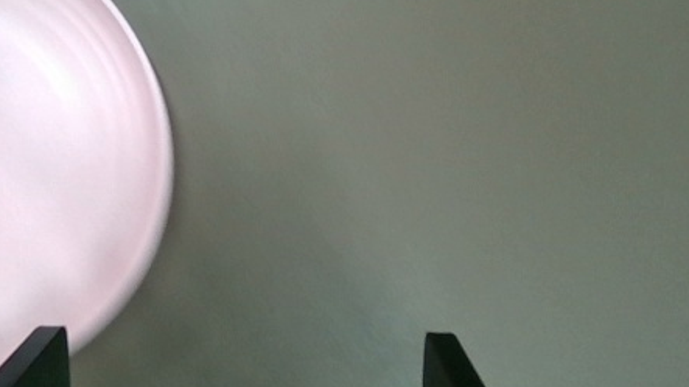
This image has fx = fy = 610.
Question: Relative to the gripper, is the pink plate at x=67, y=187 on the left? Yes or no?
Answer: yes

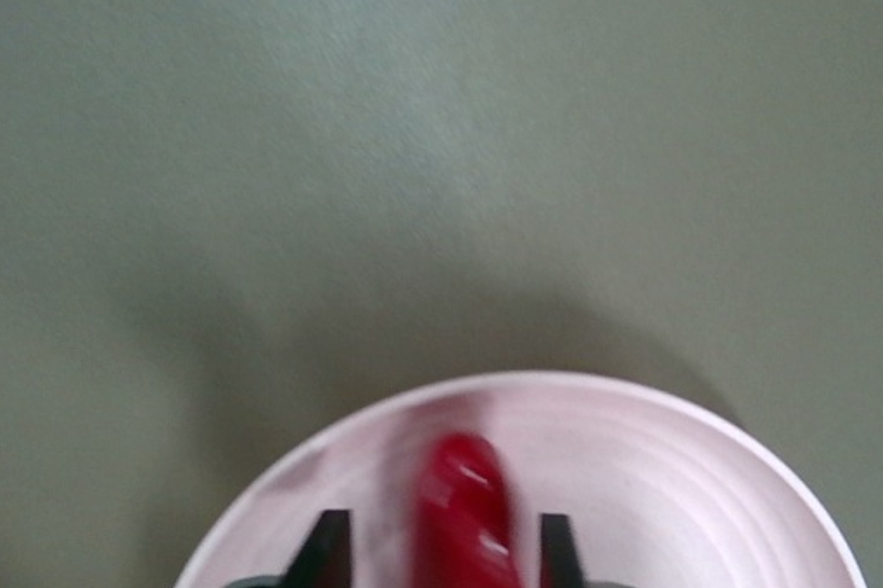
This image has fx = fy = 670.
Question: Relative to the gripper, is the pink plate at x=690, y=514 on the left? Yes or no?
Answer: no

